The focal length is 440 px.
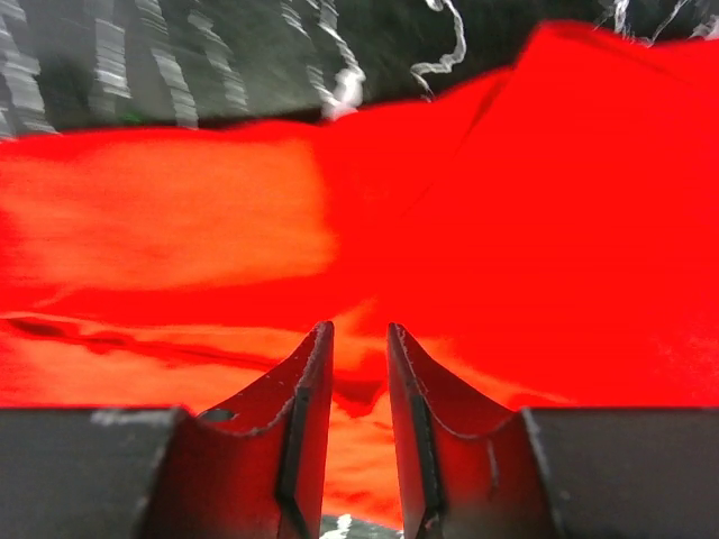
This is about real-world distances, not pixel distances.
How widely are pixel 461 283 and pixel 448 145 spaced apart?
5.2 cm

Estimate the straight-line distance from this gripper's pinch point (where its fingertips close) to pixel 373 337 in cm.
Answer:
4.4

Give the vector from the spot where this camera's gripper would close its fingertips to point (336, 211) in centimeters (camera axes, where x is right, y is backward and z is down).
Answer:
(-0.9, -2.2, -4.4)

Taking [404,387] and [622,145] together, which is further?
[622,145]

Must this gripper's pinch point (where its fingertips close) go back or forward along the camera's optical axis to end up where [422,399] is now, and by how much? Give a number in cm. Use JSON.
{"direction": "back", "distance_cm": 6.6}

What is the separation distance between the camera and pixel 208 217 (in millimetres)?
192

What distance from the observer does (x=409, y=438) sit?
0.296 ft

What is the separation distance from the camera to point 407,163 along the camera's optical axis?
152mm

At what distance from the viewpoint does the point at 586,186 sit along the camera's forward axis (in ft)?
0.46

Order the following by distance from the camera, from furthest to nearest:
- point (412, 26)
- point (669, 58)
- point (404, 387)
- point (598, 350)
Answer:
point (598, 350)
point (412, 26)
point (669, 58)
point (404, 387)

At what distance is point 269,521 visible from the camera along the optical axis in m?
0.07

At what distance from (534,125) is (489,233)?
0.04 m

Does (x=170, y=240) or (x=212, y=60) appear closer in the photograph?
(x=212, y=60)

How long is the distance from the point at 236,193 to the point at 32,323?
17.7cm

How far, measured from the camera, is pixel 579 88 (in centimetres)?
12.6

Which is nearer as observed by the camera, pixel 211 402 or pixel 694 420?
pixel 694 420

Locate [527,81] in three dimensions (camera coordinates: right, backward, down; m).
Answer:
(0.048, -0.128, -0.057)

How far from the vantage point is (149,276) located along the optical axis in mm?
219

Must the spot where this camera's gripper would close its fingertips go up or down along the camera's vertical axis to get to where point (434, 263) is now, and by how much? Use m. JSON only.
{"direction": "up", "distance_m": 0.023}

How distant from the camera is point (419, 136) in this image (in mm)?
147

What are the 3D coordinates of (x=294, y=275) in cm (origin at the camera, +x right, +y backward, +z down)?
(-3.0, -19.5, 0.1)

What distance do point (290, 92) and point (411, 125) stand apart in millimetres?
52

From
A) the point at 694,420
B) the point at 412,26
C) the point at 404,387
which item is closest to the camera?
the point at 694,420

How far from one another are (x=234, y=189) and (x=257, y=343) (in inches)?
3.34

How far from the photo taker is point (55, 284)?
0.786 feet

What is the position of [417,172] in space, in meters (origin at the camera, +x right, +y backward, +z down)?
(0.019, -0.153, -0.035)

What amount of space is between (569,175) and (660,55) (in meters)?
0.04
